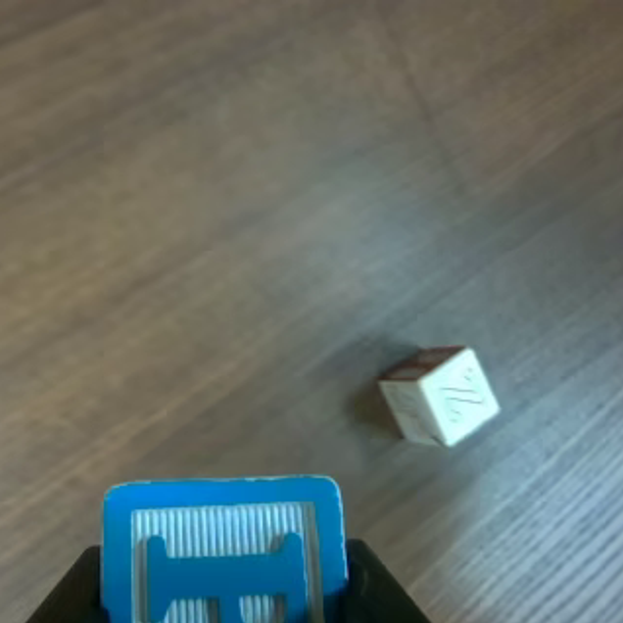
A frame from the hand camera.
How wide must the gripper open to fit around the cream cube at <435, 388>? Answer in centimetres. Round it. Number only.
4
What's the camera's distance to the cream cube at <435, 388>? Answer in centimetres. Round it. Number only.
25
